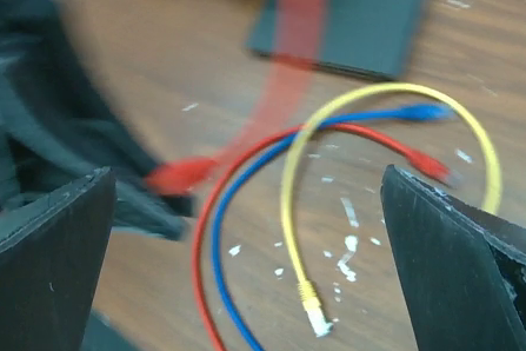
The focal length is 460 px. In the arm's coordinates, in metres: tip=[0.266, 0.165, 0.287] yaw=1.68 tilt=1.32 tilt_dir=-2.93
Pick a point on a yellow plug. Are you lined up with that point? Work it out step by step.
Yellow plug: at (307, 293)
Spot straight below the gripper: (378, 265)
Offset right in the picture ≈ -0.059 m
Offset up in the picture ≈ -0.021 m
Picture right, in the arm's axes = (cos(yaw), sin(yaw)) = (cos(1.68), sin(1.68)) = (-0.109, 0.994)
Picture up, in the arm's axes = (-sin(yaw), cos(yaw)) = (-0.994, -0.109)
Move = offset right * picture right + offset up * picture up = -0.059 * (-0.109, 0.994) + (-0.021) * (-0.994, -0.109) = (0.027, -0.056) m
Target = tip + move = (0.266, 0.165) + (0.027, -0.056) = (0.293, 0.109) m
Distance to move = sqrt(0.027^2 + (-0.056)^2) = 0.062 m
Lined up (within 0.02 m)? 0.062 >= 0.02, so no
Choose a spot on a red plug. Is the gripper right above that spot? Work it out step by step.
Red plug: at (425, 164)
Spot straight below the gripper: (378, 265)
Offset right in the picture ≈ 0.049 m
Offset up in the picture ≈ 0.077 m
Picture right, in the arm's axes = (cos(yaw), sin(yaw)) = (cos(1.68), sin(1.68)) = (-0.109, 0.994)
Picture up, in the arm's axes = (-sin(yaw), cos(yaw)) = (-0.994, -0.109)
Move = offset right * picture right + offset up * picture up = 0.049 * (-0.109, 0.994) + 0.077 * (-0.994, -0.109) = (-0.082, 0.040) m
Target = tip + move = (0.266, 0.165) + (-0.082, 0.040) = (0.184, 0.205) m
Distance to move = sqrt((-0.082)^2 + 0.040^2) = 0.091 m
Lined up (within 0.02 m)? 0.091 >= 0.02, so no
